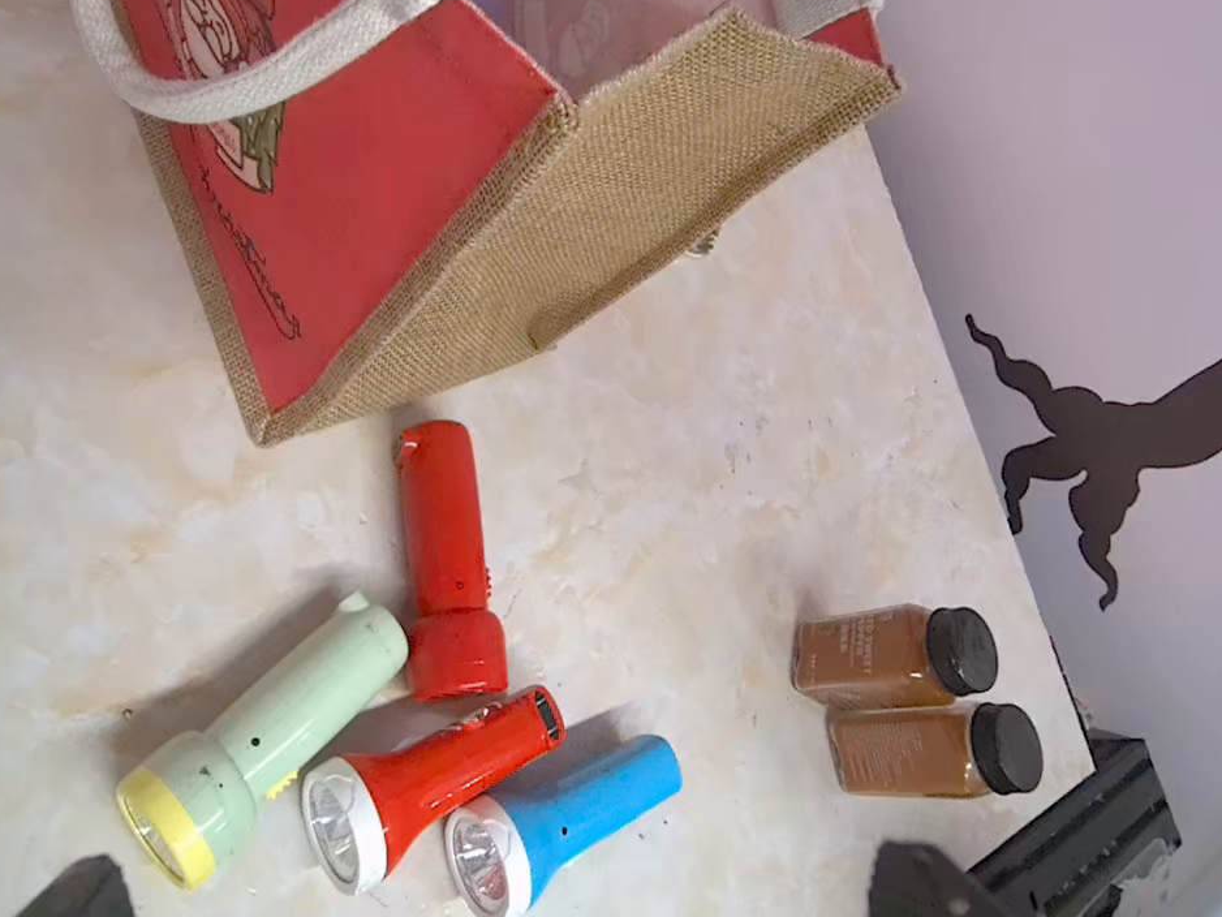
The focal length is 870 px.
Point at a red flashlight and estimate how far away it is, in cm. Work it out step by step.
Position in the image: (375, 803)
Edges: (316, 848), (516, 695)
Span in the image = √((516 − 316)² + (848 − 695)²) = 252 px
Real span ≈ 10.3 cm
Depth = focal length × real span ÷ span in the image = 870 × 10.3 ÷ 252 = 35.6 cm
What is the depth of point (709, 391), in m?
0.575
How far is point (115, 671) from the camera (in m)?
0.344
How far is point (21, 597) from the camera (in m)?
0.334
